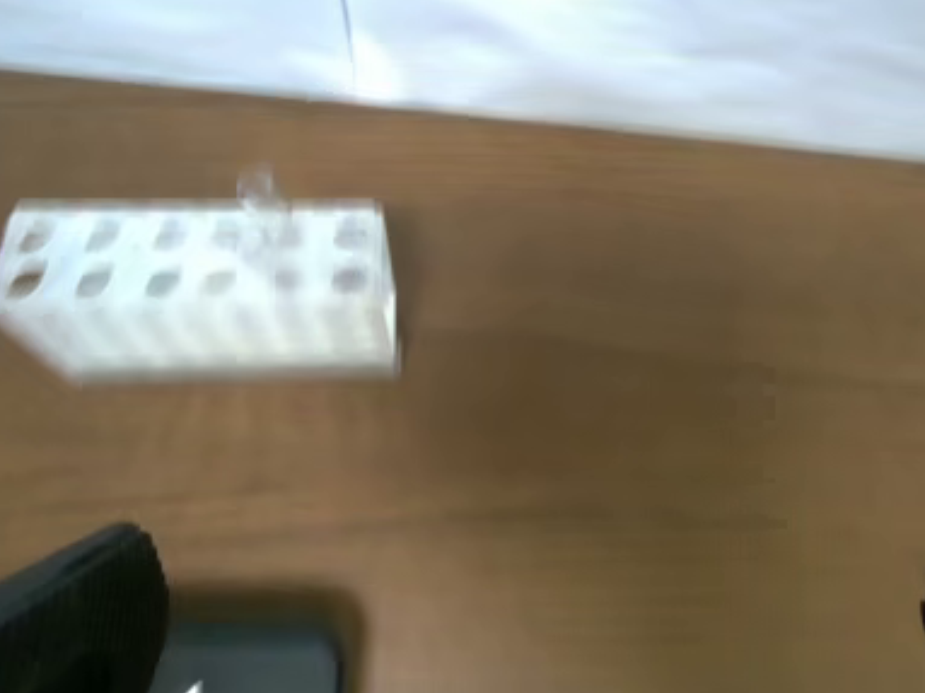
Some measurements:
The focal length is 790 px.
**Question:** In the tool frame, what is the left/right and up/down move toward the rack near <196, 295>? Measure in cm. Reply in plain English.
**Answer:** Move 16.9 centimeters left and 8.9 centimeters down.

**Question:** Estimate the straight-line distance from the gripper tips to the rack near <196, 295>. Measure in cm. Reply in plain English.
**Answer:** roughly 32.4 centimeters

